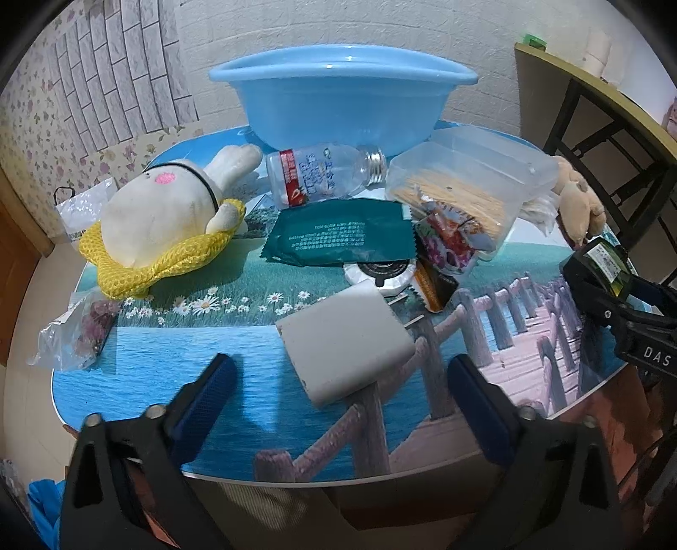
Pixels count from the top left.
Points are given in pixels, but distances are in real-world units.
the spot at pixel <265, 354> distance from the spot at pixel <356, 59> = 14.2 inches
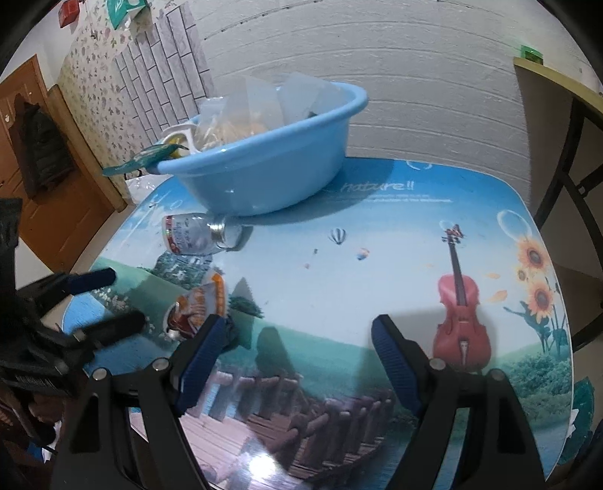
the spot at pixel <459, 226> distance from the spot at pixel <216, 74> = 31.6 inches
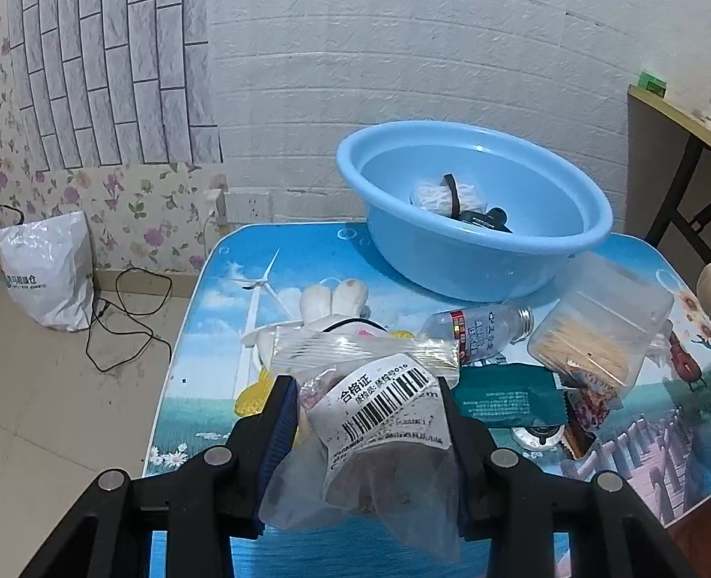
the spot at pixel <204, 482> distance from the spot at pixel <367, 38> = 27.8 inches
